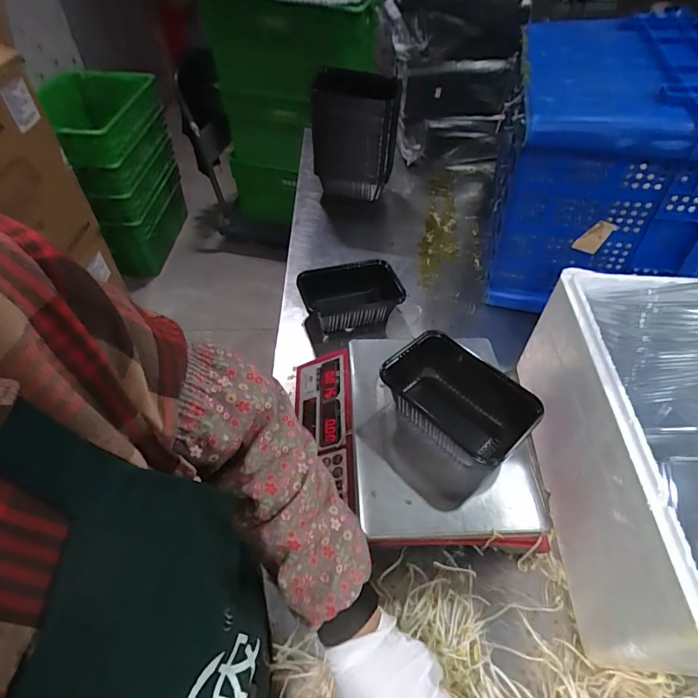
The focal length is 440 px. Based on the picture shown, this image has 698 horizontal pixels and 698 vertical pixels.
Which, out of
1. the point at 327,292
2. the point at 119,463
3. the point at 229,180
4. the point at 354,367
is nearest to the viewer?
the point at 119,463

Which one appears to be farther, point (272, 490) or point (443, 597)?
point (443, 597)

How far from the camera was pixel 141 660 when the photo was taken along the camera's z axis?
0.24 metres

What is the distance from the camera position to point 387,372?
54.4 cm

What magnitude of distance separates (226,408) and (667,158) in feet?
2.26

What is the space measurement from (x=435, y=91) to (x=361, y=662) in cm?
120.1

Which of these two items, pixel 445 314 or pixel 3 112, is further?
pixel 3 112

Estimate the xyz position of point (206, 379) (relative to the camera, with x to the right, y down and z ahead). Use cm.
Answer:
(-10.9, 2.3, 33.9)

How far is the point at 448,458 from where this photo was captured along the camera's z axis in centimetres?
55.0

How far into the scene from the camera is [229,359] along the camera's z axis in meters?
0.36

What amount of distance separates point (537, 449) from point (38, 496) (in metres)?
0.63

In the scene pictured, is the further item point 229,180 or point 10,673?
point 229,180

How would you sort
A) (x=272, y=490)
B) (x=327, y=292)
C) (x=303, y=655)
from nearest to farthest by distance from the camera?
(x=272, y=490)
(x=303, y=655)
(x=327, y=292)

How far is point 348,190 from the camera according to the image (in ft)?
3.65

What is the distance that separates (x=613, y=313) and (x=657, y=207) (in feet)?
0.97

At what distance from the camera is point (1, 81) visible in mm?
1049

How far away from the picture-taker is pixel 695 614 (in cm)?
35.4

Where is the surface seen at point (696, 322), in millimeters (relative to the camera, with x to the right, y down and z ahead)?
(370, -28, 471)

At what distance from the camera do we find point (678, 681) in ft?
1.61

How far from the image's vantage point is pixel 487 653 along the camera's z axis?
509mm

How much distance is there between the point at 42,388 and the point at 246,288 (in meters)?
2.01

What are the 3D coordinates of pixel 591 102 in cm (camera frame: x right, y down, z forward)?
(35.8, -36.4, 65.5)

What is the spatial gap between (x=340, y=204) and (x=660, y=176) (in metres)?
0.71
